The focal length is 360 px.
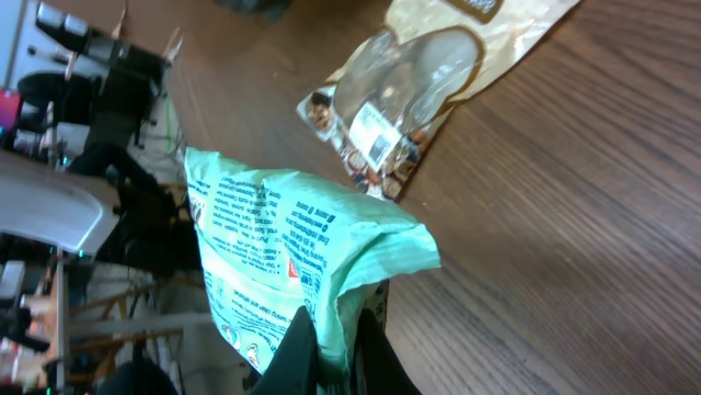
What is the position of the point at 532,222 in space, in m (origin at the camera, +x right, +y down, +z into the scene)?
(0.124, 0.018, 0.236)

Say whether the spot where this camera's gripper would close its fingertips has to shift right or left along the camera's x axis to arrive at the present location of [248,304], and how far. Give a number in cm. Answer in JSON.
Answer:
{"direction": "left", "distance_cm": 3.5}

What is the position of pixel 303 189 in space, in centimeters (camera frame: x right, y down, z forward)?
(-1.3, -0.2, 10.4)

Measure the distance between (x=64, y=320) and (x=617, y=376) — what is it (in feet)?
5.41

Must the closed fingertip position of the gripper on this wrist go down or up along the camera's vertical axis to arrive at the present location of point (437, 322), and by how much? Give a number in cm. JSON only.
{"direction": "down", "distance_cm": 6.2}

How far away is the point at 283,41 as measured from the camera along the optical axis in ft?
1.62

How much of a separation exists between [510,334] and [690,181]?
13.2cm

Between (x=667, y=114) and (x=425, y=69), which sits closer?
(x=667, y=114)

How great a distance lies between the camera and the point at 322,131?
0.35 m

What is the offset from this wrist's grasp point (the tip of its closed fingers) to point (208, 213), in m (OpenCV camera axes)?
(-0.050, -0.028, 0.035)

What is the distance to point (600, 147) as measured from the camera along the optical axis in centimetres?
21.6

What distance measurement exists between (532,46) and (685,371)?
0.21 metres

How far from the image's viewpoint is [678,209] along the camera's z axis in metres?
0.19

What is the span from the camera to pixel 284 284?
112mm

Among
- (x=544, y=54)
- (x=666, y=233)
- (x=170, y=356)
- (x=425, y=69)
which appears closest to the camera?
(x=666, y=233)

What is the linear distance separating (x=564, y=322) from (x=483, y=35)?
0.679ft

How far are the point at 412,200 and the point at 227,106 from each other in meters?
0.41

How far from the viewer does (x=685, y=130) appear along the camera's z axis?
19.1cm

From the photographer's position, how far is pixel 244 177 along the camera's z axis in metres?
0.12

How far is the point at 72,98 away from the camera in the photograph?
2405mm

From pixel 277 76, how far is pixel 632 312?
451 millimetres

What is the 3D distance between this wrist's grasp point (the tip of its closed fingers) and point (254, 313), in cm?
4.4

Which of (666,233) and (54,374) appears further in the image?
(54,374)

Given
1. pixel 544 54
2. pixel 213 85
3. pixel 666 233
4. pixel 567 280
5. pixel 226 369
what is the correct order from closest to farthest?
pixel 666 233, pixel 567 280, pixel 544 54, pixel 213 85, pixel 226 369

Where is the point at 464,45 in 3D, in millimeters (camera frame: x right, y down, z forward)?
(91, -116, 273)

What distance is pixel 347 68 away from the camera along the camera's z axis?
33.8cm

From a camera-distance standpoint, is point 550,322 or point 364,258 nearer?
point 364,258
